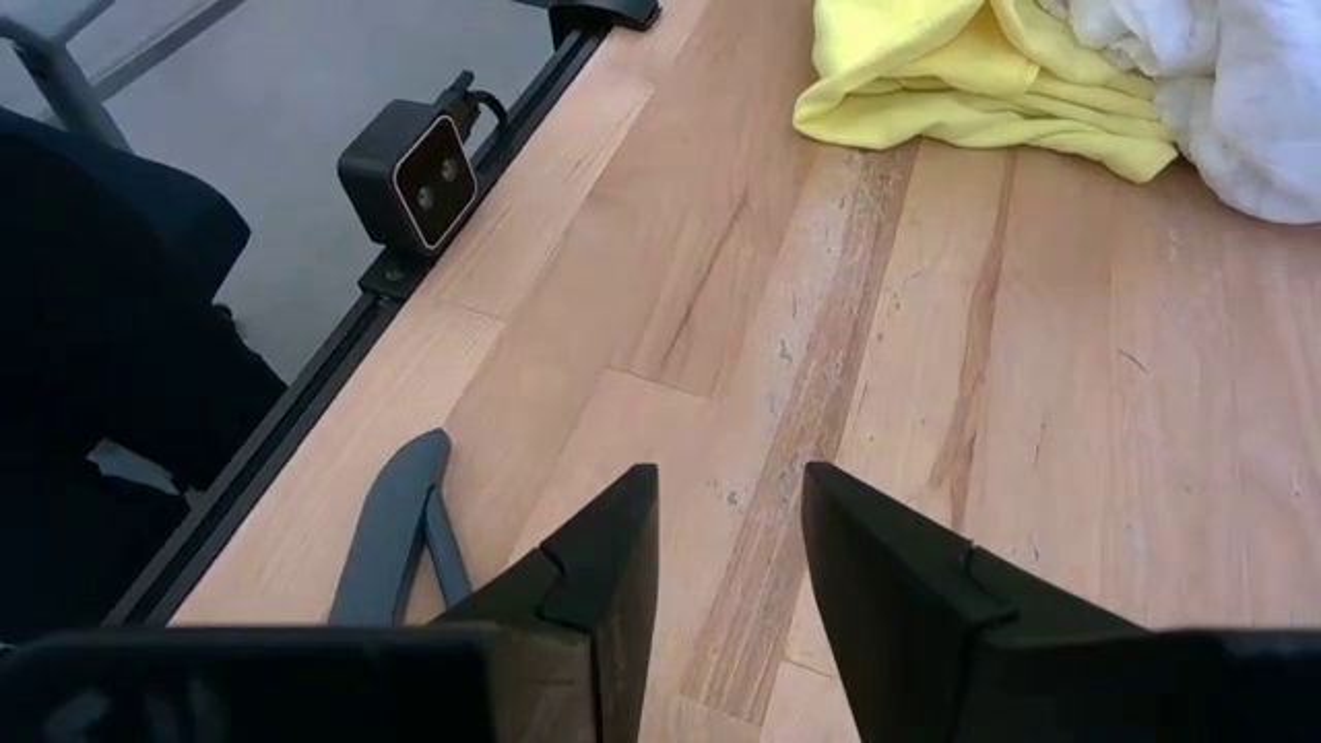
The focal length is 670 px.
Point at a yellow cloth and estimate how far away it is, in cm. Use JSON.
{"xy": [971, 73], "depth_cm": 31.4}
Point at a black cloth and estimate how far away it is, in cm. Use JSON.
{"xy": [131, 370], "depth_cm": 54.5}
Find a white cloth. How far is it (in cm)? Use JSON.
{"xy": [1227, 52], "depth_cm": 27.5}
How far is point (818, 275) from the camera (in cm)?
29.3
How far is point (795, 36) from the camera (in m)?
0.390
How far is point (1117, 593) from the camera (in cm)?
21.9
